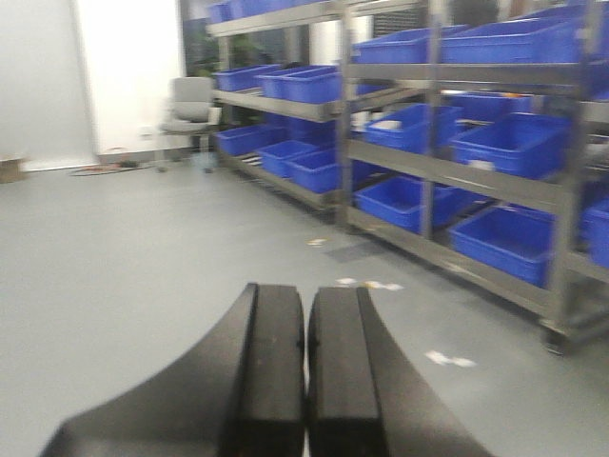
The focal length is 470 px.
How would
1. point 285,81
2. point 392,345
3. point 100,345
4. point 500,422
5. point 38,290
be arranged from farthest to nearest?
1. point 285,81
2. point 38,290
3. point 100,345
4. point 500,422
5. point 392,345

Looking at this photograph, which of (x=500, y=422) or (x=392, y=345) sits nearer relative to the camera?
(x=392, y=345)

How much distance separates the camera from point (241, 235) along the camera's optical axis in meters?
2.735

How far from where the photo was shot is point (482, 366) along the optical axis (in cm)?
159.9

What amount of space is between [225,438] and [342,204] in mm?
2763

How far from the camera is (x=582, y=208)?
5.111 ft

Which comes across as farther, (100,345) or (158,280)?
(158,280)

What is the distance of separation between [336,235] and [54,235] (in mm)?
1666

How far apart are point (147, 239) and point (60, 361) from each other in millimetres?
1115

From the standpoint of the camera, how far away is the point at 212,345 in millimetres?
87

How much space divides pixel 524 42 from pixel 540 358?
1.095 metres

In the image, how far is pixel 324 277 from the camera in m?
2.233

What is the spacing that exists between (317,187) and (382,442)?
284.0cm

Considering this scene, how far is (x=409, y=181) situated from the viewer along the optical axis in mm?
2696

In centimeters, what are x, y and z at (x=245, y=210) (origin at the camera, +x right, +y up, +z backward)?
(-32.0, -2.3, -314.4)

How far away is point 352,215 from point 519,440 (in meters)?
1.603

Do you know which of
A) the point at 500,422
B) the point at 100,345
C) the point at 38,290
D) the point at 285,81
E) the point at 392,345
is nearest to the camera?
the point at 392,345

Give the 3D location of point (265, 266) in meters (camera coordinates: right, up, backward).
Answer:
(-0.144, -0.295, -2.356)

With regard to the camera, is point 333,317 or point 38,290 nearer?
point 333,317

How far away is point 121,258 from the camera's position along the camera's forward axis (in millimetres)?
2474

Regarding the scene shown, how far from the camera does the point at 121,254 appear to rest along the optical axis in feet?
8.252

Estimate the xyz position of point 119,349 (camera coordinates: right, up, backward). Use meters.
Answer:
(-0.633, -0.518, -1.717)

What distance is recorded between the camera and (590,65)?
4.616 ft
